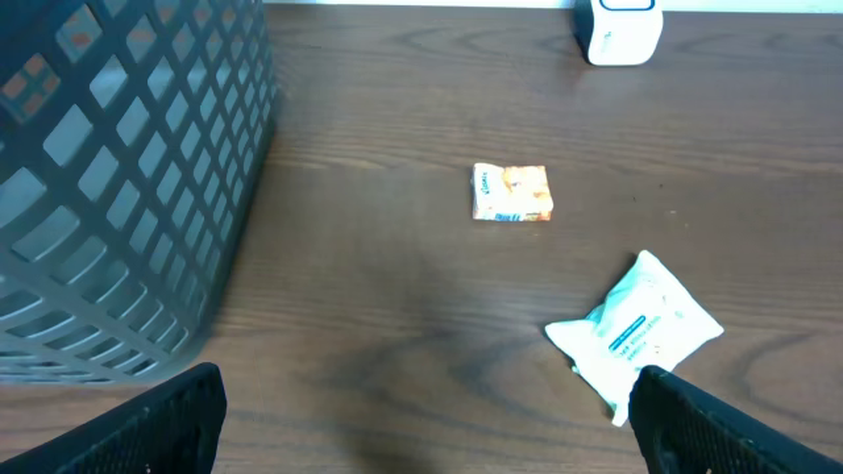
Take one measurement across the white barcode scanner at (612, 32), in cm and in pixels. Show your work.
True size ≈ 10.5 cm
Edges: (576, 32), (660, 32)
Size in pixels = 660 − 576 = 84 px
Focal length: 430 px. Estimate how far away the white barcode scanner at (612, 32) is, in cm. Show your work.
Depth = focal length × true size ÷ size in pixels = 430 × 10.5 ÷ 84 = 53.8 cm
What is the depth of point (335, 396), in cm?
31.8
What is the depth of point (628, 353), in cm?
32.4
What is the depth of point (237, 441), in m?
0.299
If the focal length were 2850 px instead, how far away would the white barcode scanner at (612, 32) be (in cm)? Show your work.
Depth = focal length × true size ÷ size in pixels = 2850 × 10.5 ÷ 84 = 356.2 cm
